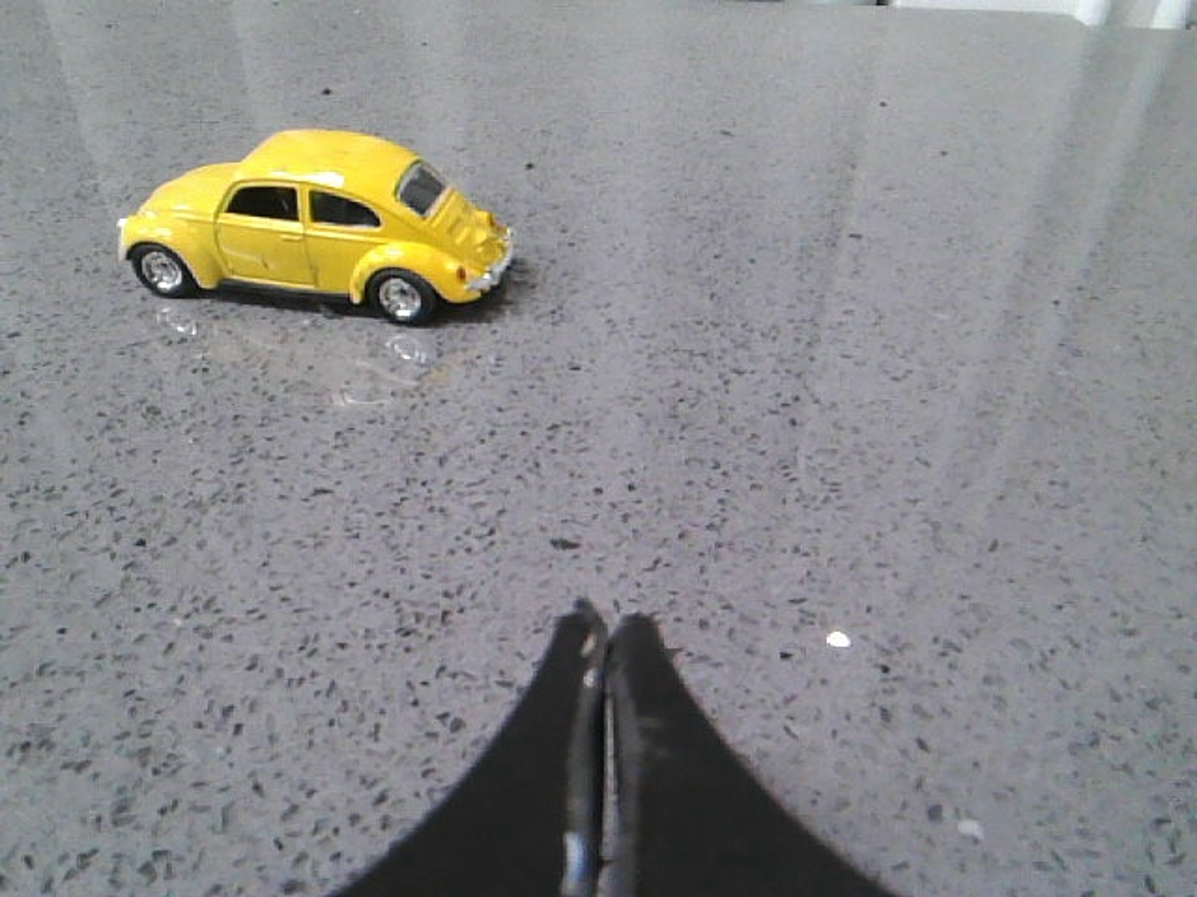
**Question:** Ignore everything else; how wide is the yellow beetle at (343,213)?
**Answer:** 4.6 centimeters

